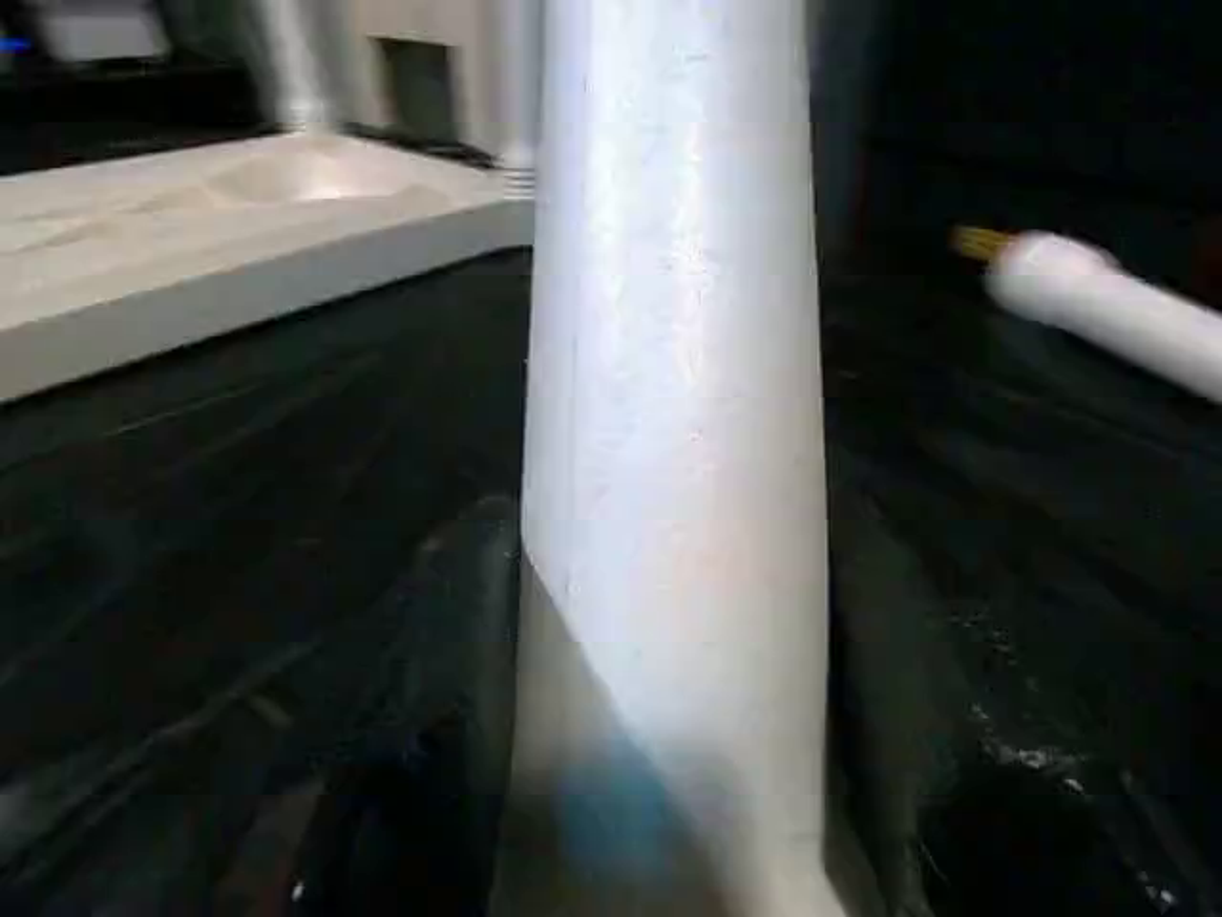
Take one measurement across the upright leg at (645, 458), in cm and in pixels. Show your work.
True span ≈ 3.7 cm
Endpoints: (526, 458), (823, 458)
Span in pixels = 823 − 526 = 297 px
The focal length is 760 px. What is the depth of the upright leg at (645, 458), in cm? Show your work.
Depth = focal length × true span ÷ span in pixels = 760 × 3.7 ÷ 297 = 9.5 cm
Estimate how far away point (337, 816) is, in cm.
5.4
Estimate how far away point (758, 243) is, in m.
0.094
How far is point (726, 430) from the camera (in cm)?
8.6
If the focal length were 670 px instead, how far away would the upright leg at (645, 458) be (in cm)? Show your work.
Depth = focal length × true span ÷ span in pixels = 670 × 3.7 ÷ 297 = 8.3 cm
